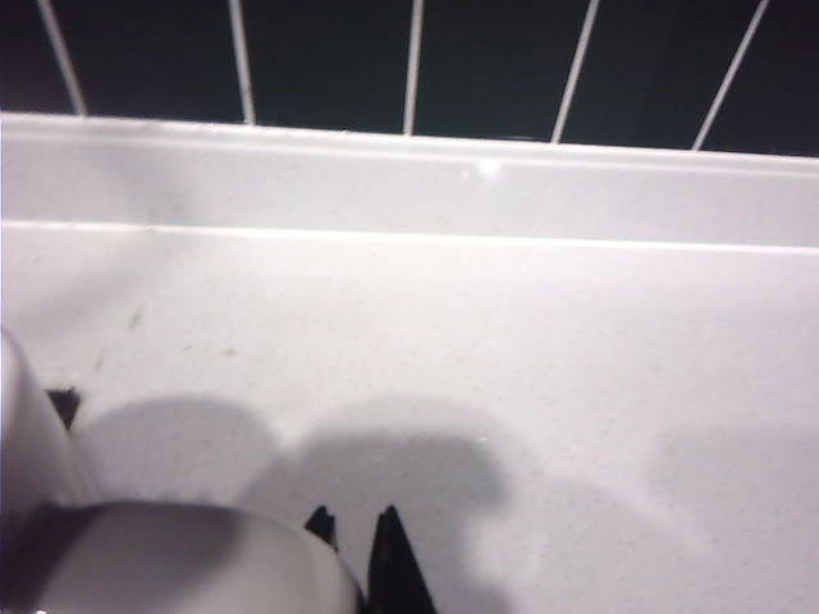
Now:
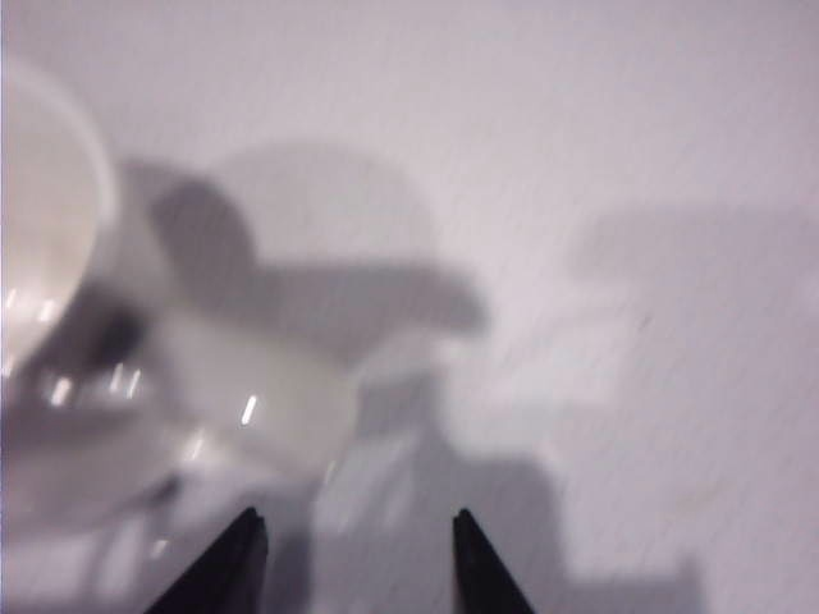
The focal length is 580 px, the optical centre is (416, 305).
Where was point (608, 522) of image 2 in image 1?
out of view
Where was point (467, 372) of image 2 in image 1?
out of view
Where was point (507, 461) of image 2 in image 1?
out of view
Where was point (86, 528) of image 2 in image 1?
out of view
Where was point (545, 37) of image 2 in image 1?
[698, 485]
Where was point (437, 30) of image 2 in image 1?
[579, 465]
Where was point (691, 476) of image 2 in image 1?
out of view
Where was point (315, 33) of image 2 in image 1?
[453, 460]
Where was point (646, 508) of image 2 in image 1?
out of view
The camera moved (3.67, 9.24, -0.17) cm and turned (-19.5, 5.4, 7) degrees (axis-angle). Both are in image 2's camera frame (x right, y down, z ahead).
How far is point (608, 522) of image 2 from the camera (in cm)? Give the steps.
In image 1: out of view, so can't triangulate
Estimated depth ≈ 16.3 cm
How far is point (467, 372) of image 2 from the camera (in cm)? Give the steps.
In image 1: out of view, so can't triangulate
Estimated depth ≈ 17.9 cm
